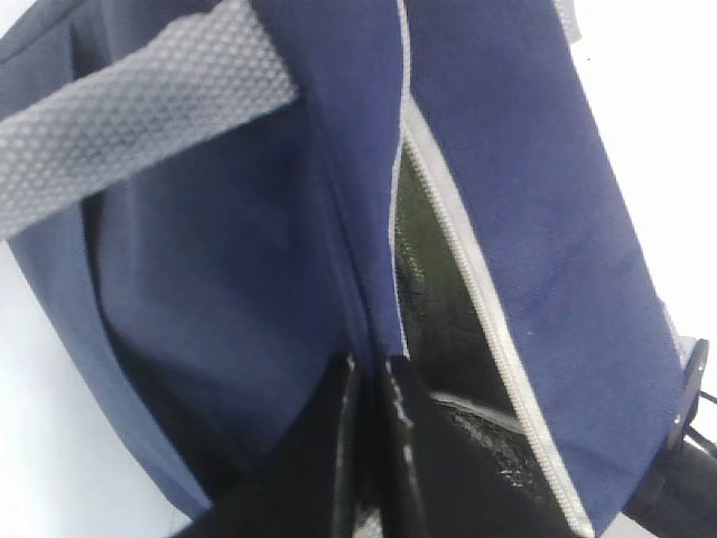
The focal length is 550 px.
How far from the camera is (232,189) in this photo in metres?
0.115

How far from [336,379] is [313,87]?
5.3 cm

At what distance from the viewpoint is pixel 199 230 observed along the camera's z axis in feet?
0.396

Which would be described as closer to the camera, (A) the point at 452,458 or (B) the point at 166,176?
(A) the point at 452,458

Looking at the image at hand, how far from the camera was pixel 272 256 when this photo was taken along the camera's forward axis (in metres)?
0.117

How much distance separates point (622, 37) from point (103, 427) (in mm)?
551

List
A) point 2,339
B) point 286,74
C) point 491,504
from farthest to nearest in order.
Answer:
point 2,339 > point 286,74 > point 491,504

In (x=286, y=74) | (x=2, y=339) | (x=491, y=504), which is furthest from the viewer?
(x=2, y=339)

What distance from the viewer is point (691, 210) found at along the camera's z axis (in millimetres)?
614

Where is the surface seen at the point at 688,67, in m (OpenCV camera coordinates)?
(0.366, -0.203, 0.616)

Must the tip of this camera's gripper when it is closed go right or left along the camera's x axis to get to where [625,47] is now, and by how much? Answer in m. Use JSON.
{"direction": "right", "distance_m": 0.258}

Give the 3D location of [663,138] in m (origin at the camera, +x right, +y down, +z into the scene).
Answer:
(0.318, -0.117, 0.579)

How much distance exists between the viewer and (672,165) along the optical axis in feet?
1.934

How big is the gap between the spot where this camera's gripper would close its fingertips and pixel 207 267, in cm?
4.6

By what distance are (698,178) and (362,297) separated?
0.651 metres

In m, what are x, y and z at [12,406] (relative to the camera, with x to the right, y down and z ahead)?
(-0.141, 0.063, 0.226)

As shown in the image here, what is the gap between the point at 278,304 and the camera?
120 millimetres

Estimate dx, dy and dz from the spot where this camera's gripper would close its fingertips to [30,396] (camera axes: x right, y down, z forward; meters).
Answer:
(-0.138, 0.028, 0.110)

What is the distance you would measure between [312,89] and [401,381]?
55 millimetres

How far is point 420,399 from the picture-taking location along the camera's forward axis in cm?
9.5

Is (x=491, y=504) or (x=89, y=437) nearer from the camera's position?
(x=491, y=504)

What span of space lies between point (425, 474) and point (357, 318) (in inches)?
1.48

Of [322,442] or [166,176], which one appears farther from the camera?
[166,176]

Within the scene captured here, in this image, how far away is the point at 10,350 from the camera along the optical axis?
227mm

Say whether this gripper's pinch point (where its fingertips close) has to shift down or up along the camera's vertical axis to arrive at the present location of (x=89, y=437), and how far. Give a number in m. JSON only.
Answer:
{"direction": "down", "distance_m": 0.050}

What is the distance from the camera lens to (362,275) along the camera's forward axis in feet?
0.342

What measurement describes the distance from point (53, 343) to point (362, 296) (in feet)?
0.612
